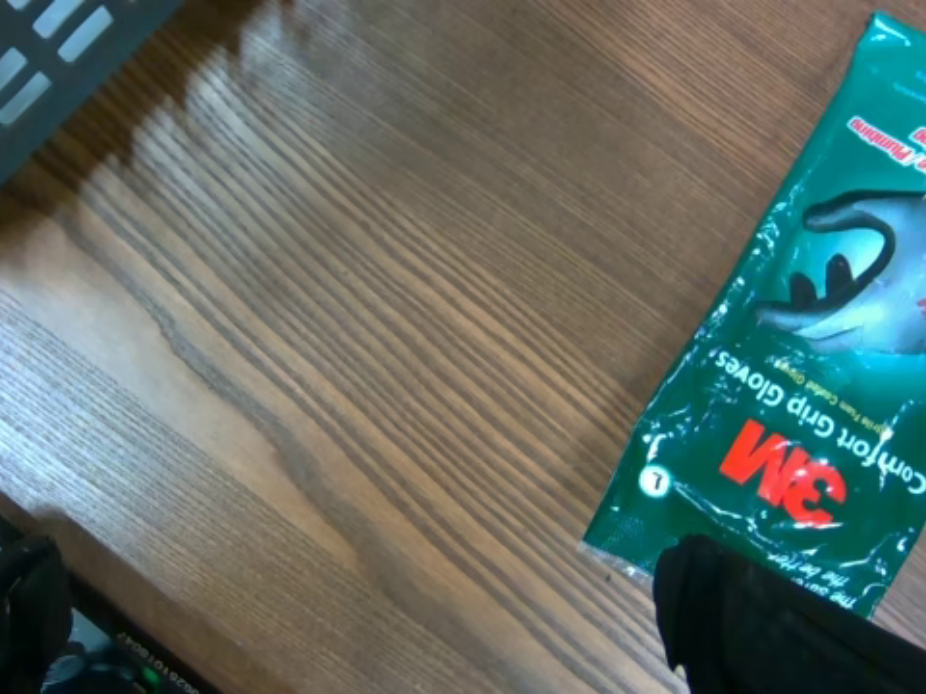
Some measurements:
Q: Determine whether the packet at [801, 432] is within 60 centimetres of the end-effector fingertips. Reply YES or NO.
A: YES.
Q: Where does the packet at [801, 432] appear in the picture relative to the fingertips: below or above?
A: Above.
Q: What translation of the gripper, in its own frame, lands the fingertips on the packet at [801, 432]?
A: Right: 19.8 centimetres, down: 8.8 centimetres, forward: 16.9 centimetres.
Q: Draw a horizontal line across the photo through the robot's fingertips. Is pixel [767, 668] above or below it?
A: Below.
